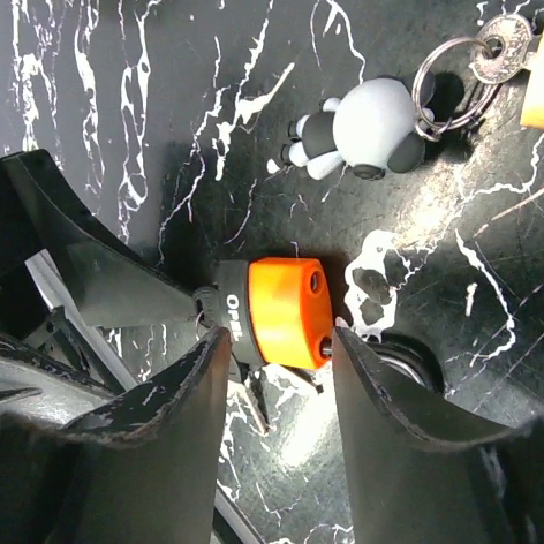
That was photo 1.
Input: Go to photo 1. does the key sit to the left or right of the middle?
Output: Right
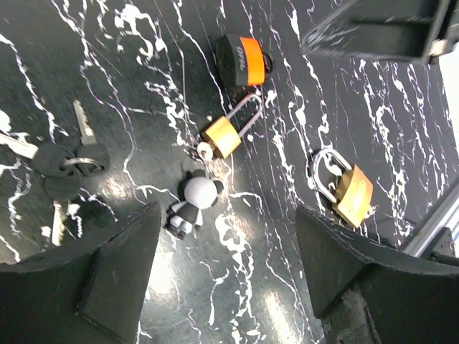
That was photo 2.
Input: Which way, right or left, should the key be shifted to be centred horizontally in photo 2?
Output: Right
